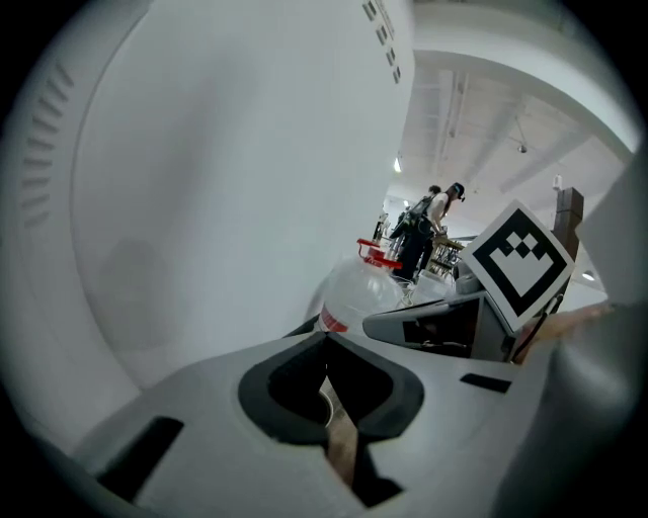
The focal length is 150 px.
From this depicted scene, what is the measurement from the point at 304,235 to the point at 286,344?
378mm

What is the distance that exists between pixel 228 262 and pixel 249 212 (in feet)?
0.35

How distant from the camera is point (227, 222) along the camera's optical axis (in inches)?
9.62

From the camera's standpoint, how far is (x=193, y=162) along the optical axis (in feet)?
0.52

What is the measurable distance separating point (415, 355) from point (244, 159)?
1.078 feet

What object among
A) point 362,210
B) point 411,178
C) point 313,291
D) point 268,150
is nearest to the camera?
point 268,150

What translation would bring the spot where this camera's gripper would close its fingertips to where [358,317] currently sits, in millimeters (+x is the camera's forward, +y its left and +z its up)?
(380, -114, -147)

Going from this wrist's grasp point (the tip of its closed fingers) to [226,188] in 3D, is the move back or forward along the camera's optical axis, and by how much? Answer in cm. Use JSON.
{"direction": "forward", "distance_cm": 10.8}

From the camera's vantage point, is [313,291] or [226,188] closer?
[226,188]

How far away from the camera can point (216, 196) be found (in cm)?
21.0

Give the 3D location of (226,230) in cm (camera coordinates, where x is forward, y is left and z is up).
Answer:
(24.9, 17.5, 5.1)

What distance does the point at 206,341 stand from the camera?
28.1 cm

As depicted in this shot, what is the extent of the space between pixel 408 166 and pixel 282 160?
594.8cm

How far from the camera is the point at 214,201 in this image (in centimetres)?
21.0

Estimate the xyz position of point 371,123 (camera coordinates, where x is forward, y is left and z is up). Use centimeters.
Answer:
(48.3, -19.4, 54.1)

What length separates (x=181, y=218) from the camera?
177 mm

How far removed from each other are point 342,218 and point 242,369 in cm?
58.7

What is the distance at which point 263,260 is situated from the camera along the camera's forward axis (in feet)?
1.16

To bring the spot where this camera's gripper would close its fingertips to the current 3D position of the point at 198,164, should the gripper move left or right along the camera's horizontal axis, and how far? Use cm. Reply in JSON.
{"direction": "left", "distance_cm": 18.9}

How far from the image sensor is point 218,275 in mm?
266

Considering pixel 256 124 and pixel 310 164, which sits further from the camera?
pixel 310 164

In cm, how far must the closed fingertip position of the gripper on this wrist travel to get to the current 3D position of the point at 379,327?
6.7

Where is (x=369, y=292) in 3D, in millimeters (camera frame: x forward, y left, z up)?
(485, -152, -115)

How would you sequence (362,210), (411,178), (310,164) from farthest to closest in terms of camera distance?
(411,178) > (362,210) > (310,164)

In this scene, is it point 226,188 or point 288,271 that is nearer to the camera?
point 226,188

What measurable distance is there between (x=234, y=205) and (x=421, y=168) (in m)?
6.04

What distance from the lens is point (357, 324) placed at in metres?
0.50
